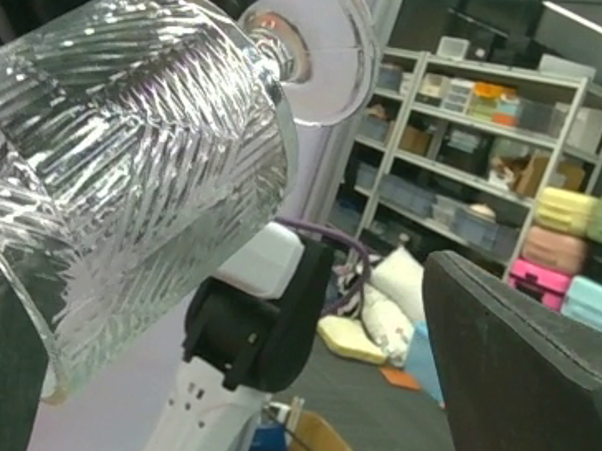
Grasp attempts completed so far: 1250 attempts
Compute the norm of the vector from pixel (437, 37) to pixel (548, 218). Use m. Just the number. 1.91
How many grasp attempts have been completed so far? So far, 1250 grasp attempts have been completed.
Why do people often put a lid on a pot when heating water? A lid traps the heat, so the water boils faster.
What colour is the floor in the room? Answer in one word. Grey
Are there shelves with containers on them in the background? Yes, there are.
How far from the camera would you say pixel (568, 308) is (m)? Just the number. 3.98
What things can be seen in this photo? There is a clear patterned glass, part of a black and white robot arm, metal shelves with bins, some pillows and a stack of colourful cases.
